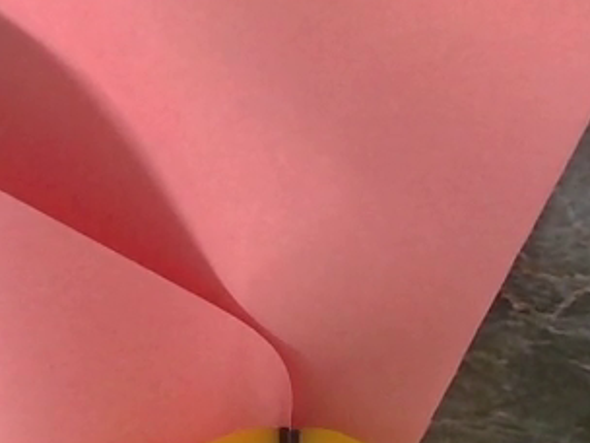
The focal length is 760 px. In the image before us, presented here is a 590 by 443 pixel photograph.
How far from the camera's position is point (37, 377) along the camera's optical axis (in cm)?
9.8

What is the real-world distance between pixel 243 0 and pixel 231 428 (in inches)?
2.07

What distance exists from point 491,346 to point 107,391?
4.8 cm

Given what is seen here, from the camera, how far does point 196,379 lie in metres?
0.096

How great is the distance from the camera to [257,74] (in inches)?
3.55

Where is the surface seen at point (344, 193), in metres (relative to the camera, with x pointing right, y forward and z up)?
(0.006, 0.091, 0.003)

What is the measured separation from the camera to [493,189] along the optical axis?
89 millimetres

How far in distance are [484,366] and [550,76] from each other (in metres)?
0.036

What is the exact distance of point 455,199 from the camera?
0.295ft

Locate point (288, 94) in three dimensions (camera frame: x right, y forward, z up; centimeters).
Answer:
(-0.1, 9.0, 1.5)

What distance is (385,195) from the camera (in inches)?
3.56

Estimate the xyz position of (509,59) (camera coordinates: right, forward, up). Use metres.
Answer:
(0.025, 0.086, 0.019)

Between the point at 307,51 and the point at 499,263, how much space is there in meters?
0.034

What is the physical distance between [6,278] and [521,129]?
2.61 inches

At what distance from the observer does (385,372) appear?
94 mm

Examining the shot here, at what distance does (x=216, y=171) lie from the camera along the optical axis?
0.305ft

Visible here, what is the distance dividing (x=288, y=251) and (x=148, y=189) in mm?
19

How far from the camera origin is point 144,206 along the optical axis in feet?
0.313
